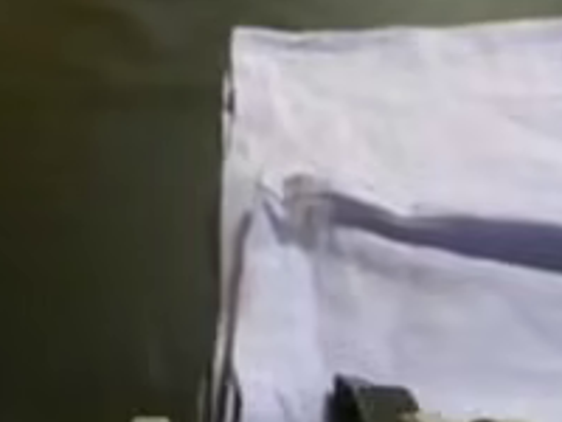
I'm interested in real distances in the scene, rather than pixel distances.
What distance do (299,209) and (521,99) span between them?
0.142 metres

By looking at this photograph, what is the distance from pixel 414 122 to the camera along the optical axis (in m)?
0.372

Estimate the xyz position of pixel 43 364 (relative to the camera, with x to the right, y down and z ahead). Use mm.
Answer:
(-67, 43, 258)

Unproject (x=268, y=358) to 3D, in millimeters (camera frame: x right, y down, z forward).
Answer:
(-4, 37, 237)

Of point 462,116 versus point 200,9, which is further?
point 200,9

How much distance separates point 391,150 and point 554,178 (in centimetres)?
6.0

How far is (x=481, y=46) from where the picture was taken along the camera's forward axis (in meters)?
0.434

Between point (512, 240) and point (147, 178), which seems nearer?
point (512, 240)

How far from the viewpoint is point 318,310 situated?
10.19 inches

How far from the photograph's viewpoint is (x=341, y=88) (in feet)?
1.313

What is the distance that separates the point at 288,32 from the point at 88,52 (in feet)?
0.331

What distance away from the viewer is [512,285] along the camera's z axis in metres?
0.268

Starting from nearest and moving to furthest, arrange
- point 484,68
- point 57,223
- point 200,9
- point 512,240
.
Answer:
1. point 512,240
2. point 57,223
3. point 484,68
4. point 200,9

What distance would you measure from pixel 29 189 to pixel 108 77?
0.107 m

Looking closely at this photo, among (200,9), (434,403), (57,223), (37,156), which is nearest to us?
(434,403)

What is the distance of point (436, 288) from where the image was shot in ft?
0.879

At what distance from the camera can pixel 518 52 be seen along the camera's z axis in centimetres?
43.3

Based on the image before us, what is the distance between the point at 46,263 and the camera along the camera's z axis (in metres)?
0.302

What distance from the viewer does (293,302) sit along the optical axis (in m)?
0.258

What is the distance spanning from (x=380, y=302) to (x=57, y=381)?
9.2 cm

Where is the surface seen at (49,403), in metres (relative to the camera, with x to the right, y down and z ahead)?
(-0.062, 0.051, 0.243)

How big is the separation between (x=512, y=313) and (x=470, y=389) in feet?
0.110

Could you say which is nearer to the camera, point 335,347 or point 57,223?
point 335,347
